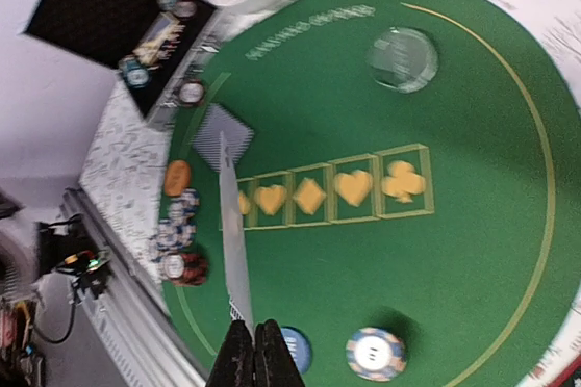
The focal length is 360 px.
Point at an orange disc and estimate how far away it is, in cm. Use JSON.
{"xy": [177, 178], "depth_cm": 45.8}
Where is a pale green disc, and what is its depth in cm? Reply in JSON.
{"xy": [403, 59], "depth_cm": 28.5}
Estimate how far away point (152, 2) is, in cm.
59.9
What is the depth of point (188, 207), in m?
0.423
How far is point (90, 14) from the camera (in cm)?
54.7
